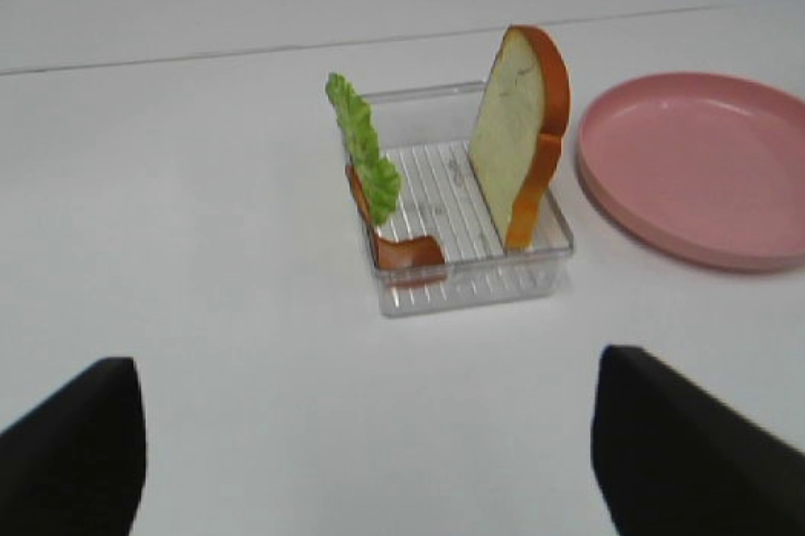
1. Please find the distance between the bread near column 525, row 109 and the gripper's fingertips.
16.1 in
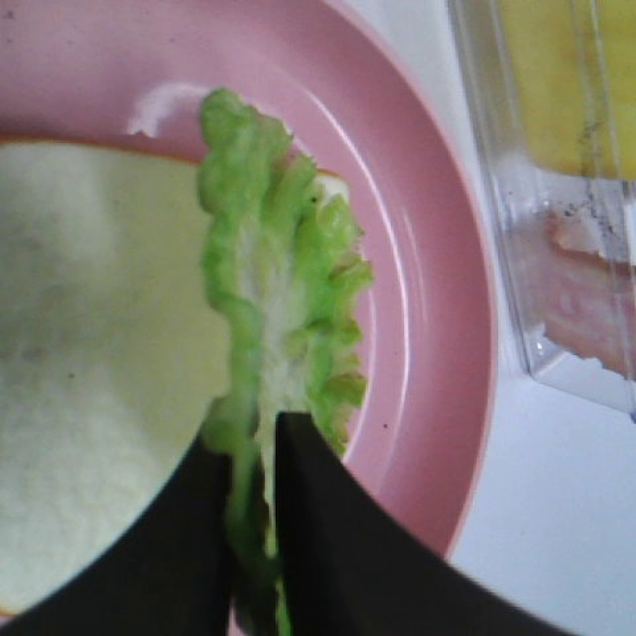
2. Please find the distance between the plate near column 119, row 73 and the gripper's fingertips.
3.7 in
